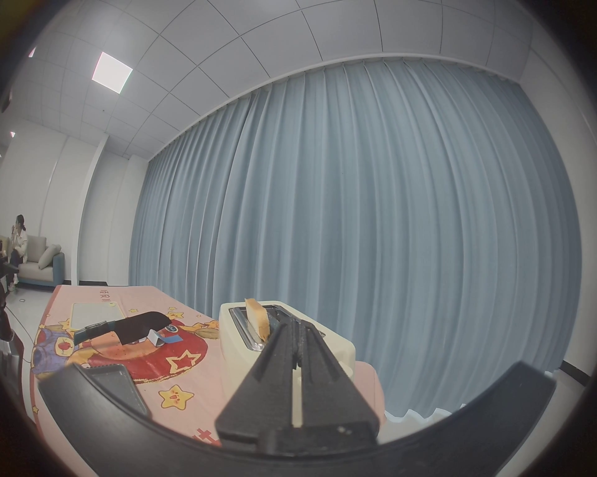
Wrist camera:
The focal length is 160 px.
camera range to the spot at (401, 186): 794 millimetres
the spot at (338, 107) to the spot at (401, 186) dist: 811 millimetres
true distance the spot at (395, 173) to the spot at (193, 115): 2738 millimetres
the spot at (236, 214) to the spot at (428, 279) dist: 1348 millimetres
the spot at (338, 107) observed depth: 1026 millimetres
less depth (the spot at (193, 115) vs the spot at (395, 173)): the spot at (395, 173)
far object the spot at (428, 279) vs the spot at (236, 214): the spot at (236, 214)
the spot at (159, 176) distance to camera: 2163 millimetres
